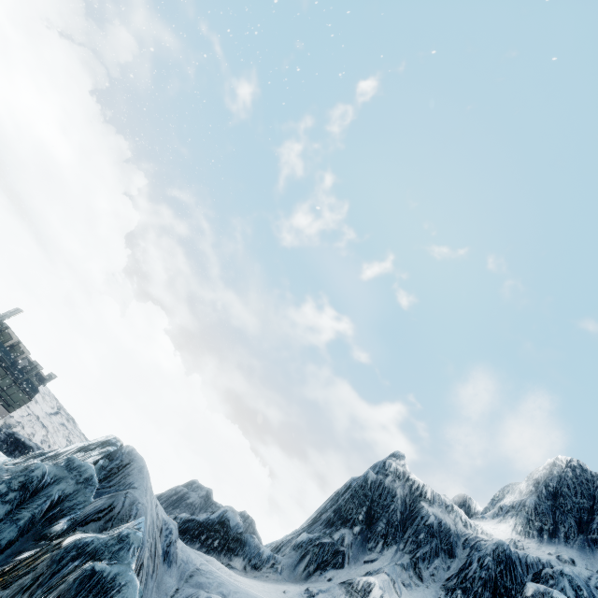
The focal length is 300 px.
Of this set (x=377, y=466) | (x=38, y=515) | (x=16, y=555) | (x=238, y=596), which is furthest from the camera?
(x=377, y=466)

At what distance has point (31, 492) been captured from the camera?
507 cm

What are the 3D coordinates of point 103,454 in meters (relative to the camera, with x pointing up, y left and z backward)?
(-3.76, 4.73, -7.23)

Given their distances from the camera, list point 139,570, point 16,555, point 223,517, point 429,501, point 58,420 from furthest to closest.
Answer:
point 58,420
point 429,501
point 223,517
point 139,570
point 16,555

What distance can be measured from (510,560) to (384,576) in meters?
6.73

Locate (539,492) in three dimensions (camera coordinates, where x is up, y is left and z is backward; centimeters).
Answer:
(-1513, -1877, -2333)

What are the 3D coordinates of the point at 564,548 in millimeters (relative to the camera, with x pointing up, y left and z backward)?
(-15648, -16642, -18719)

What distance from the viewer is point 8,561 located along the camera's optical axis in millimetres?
4367

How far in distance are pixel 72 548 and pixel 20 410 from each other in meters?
45.1

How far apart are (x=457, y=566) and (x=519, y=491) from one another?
1478 centimetres

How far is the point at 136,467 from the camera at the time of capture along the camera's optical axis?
24.5 ft

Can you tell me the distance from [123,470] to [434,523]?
19444 mm

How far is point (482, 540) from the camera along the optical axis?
18.9m

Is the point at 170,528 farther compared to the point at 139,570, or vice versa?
the point at 170,528

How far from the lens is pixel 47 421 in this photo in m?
42.4

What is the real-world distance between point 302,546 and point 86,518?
53.2 ft

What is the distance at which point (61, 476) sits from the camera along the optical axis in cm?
573

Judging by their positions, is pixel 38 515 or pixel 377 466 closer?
pixel 38 515

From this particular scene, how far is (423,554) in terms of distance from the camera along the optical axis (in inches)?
653

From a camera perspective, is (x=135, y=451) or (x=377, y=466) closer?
(x=135, y=451)

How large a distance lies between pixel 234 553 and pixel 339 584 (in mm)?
5338

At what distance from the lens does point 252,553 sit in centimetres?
1548

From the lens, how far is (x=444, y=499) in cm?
2217
